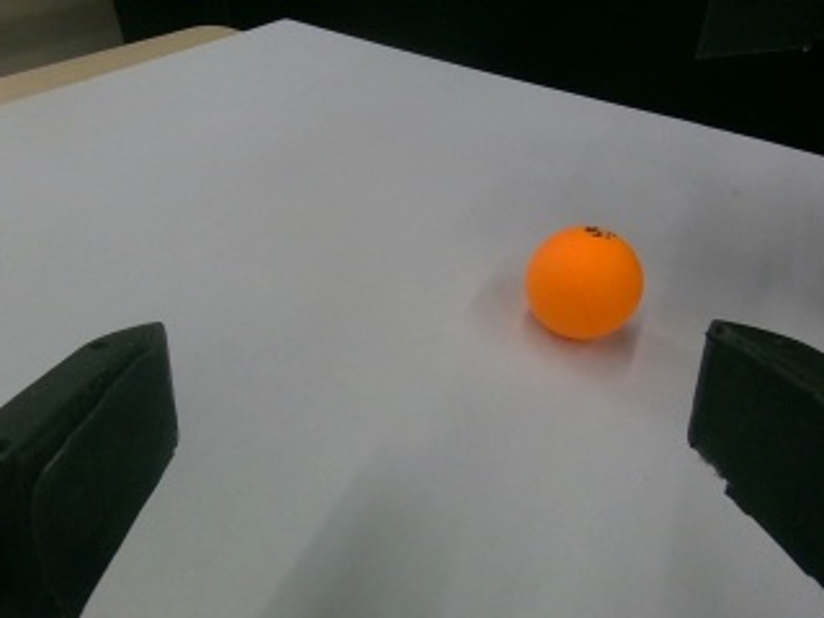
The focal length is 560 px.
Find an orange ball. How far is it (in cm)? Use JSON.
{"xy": [583, 276], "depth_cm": 18.4}
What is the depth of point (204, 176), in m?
0.283
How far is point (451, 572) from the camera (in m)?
0.143
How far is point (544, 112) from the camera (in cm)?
37.1
